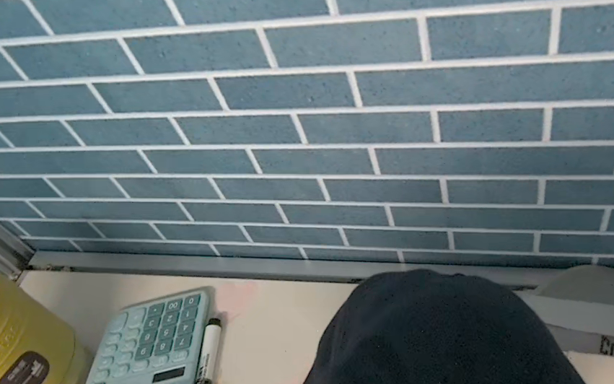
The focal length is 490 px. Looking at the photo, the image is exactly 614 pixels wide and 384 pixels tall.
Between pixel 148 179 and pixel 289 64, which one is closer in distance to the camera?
pixel 289 64

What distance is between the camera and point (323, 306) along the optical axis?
56.5 cm

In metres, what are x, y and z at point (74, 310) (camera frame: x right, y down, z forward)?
(-0.282, 0.137, 0.675)

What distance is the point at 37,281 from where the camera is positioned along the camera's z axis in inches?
28.32

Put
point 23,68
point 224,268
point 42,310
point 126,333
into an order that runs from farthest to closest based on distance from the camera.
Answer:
point 224,268 → point 126,333 → point 42,310 → point 23,68

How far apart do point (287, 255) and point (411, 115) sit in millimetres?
284

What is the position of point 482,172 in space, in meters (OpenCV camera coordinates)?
(0.166, -0.017, 0.433)

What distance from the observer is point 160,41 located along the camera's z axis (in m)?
0.42

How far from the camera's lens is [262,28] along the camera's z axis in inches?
15.11

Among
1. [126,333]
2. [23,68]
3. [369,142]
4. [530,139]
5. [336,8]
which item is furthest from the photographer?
[126,333]

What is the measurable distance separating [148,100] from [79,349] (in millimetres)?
278

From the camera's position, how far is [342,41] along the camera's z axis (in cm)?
37.1

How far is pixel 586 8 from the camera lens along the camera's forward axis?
29.6 cm

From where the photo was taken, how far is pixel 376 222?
1.746ft

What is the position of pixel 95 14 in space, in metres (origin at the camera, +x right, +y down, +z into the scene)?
(-0.163, -0.133, 0.420)

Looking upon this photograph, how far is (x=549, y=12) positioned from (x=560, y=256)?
0.929 ft

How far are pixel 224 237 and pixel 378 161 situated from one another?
9.88 inches

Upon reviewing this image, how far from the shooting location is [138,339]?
1.940ft

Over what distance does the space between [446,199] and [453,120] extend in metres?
0.10

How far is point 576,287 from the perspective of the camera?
47.4 centimetres

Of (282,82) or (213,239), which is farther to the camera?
(213,239)

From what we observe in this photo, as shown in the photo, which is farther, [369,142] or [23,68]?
[23,68]

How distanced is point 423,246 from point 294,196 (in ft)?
0.50
